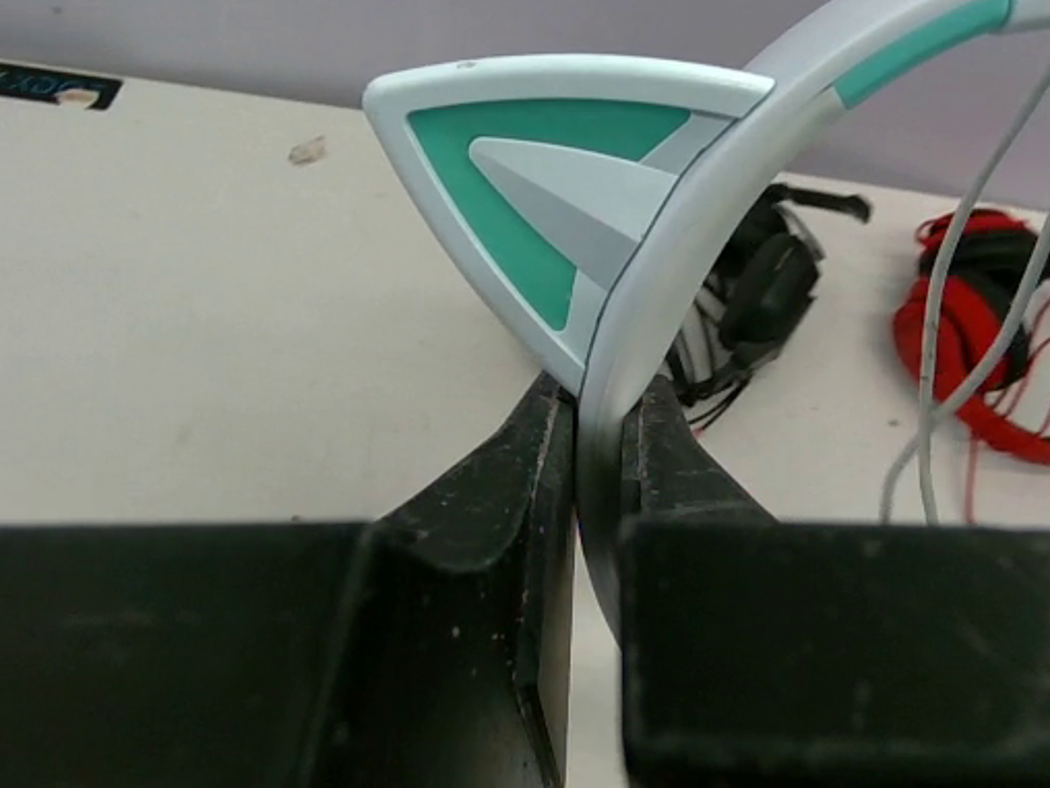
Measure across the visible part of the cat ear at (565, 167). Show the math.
Real size ≈ 3.7 cm
Edges: (411, 70), (650, 222)
Size in pixels = sqrt((650 - 411)^2 + (222 - 70)^2) = 283 px
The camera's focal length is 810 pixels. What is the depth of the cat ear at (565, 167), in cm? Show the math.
Depth = focal length * real size / size in pixels = 810 * 3.7 / 283 = 10.6 cm
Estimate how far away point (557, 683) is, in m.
0.09
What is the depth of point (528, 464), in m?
0.10
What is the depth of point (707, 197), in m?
0.11
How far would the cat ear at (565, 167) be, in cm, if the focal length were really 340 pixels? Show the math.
Depth = focal length * real size / size in pixels = 340 * 3.7 / 283 = 4.4 cm
